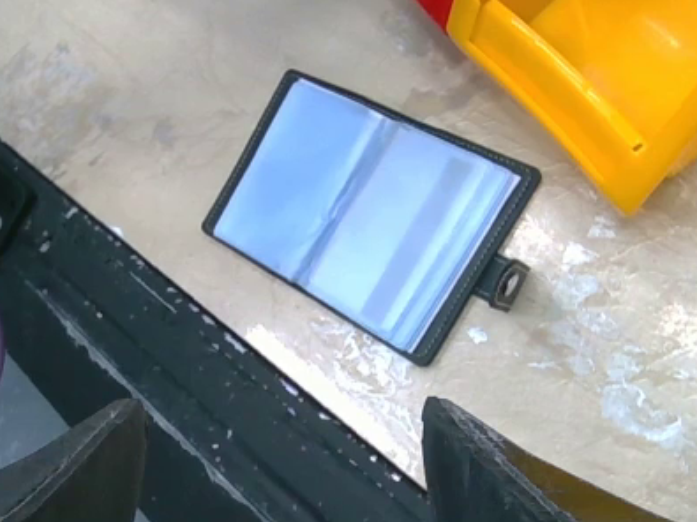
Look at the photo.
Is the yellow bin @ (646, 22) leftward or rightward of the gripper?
right
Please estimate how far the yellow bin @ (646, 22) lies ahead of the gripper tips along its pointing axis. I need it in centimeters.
20.8
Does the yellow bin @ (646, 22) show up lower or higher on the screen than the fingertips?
higher
